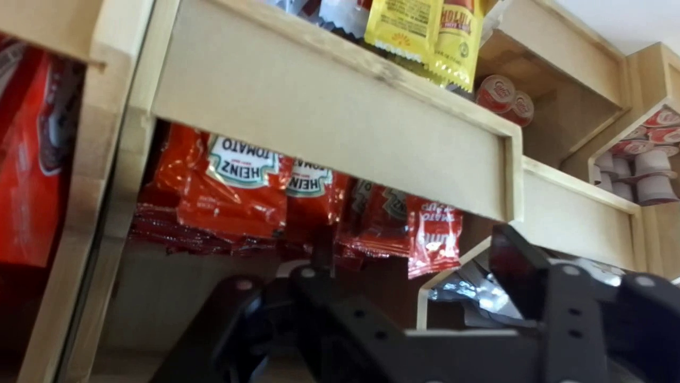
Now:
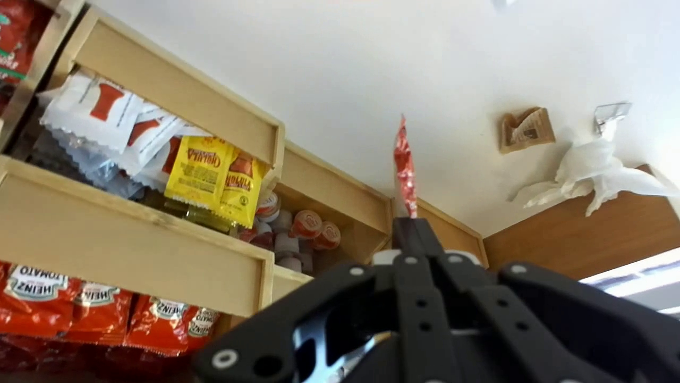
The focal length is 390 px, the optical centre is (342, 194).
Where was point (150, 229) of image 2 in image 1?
[372, 86]
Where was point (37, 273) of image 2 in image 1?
[243, 149]
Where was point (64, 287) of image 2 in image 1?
[274, 170]
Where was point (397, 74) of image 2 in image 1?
out of view
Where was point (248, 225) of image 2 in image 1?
[468, 88]
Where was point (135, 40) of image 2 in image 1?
out of view
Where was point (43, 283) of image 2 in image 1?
[251, 163]
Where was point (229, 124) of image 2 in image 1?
out of view
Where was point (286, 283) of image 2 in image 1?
[518, 172]
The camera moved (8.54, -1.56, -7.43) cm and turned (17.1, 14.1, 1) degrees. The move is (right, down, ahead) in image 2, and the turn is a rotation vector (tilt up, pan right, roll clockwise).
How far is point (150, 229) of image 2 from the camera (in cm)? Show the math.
Match in image 1: (372, 86)
Lens distortion: small
With the camera's turn undone = (372, 86) rotated by (-17.1, -14.1, -1) degrees = (274, 205)
Shift in x = 274 - 150 = 124 px
Pixels from centre = 274 - 342 = -68 px
Depth = (focal length * move right - pixels from centre * move ahead) / shift = (390 * 8.54 - (-68) * (-7.43)) / 124 = (3330.6 - 505.24) / 124 = 2825.36 / 124 = 22.8 cm
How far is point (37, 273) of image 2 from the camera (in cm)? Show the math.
Match in image 1: (243, 149)
Lens distortion: small
With the camera's turn undone = (243, 149) rotated by (-17.1, -14.1, -1) degrees = (129, 271)
Shift in x = 129 - 37 = 92 px
Pixels from centre = 129 - 342 = -213 px
Depth = (focal length * move right - pixels from centre * move ahead) / shift = (390 * 8.54 - (-213) * (-7.43)) / 92 = (3330.6 - 1582.59) / 92 = 1748.01 / 92 = 19.0 cm
